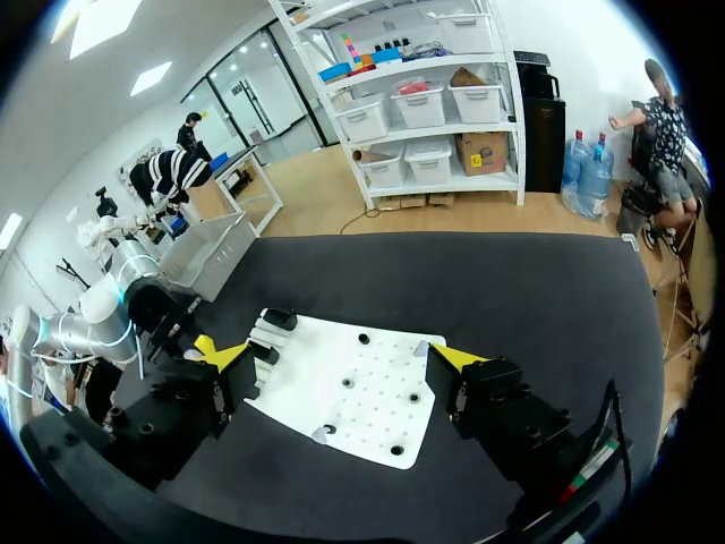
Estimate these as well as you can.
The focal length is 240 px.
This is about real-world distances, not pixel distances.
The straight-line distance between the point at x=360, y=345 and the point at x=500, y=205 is 1.553 meters.
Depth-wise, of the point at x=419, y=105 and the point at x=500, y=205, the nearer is the point at x=419, y=105.
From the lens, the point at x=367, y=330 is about 0.300 meters away.
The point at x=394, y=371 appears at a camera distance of 0.251 meters.
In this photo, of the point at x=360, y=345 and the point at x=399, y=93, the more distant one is the point at x=399, y=93.
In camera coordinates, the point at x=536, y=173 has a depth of 1.176 meters.
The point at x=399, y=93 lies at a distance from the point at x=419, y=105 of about 0.132 meters.
